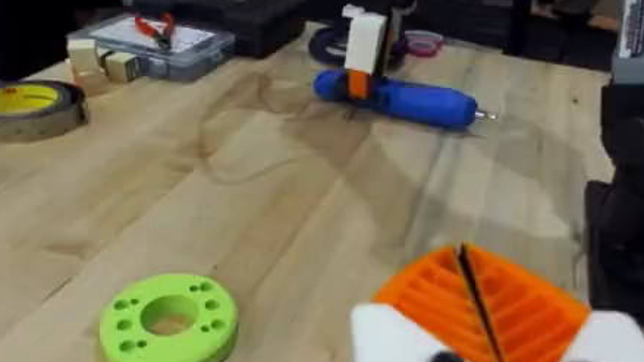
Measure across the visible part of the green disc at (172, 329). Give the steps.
True size ≈ 8.6 cm
Endpoints: (100, 329), (235, 329)
Size in the image = 235 - 100 = 135 px
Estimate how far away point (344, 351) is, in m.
0.367
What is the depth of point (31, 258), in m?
0.421
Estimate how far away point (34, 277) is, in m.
0.404
